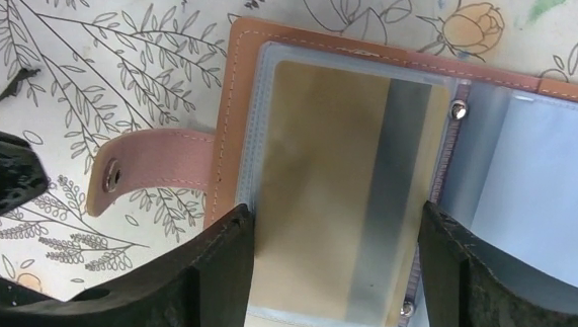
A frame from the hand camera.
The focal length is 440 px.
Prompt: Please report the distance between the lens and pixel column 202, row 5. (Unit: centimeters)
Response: About 15 centimeters.

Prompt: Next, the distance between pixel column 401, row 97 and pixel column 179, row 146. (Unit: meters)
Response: Around 0.08 meters.

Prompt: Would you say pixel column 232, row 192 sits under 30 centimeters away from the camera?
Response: yes

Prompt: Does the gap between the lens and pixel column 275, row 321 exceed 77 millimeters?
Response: yes

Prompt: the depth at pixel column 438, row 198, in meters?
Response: That's 0.14 meters.

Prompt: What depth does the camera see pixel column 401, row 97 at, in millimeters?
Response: I'd estimate 132 millimeters.

